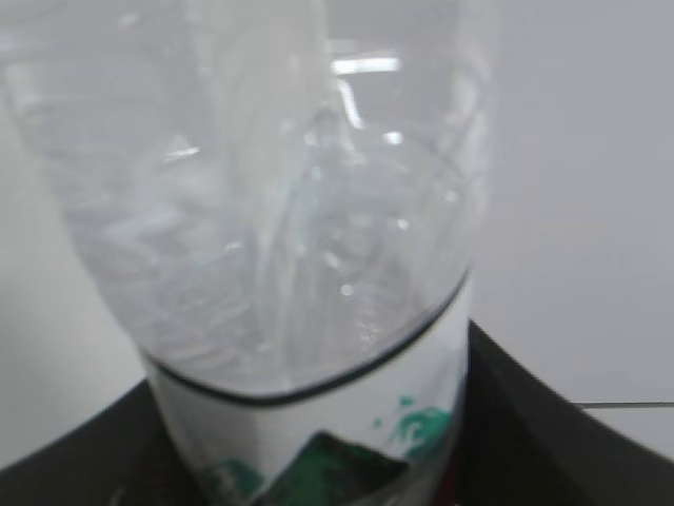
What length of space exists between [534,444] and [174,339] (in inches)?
7.91

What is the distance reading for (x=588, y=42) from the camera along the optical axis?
1.014 feet

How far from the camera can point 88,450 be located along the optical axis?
6.9 centimetres

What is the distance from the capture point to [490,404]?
0.270 ft

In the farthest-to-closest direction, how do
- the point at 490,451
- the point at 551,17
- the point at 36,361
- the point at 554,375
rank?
the point at 554,375 → the point at 551,17 → the point at 36,361 → the point at 490,451

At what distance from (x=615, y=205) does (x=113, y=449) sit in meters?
0.345

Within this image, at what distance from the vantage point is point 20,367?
0.235 metres

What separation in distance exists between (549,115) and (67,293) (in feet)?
0.975

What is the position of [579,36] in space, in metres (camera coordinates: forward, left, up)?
(0.308, -0.143, 0.117)

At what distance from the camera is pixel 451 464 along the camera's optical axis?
93 mm

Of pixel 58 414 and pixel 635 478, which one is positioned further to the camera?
pixel 58 414

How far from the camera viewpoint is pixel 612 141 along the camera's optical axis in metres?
0.327

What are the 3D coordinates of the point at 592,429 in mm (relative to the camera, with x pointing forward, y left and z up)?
(73, -35, -27)

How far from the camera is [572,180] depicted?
1.099 ft

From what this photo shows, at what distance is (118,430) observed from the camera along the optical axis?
75mm

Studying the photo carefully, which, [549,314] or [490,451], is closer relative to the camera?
[490,451]

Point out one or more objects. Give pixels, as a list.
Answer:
- bottle (273, 232)

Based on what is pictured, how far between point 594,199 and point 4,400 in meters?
0.343
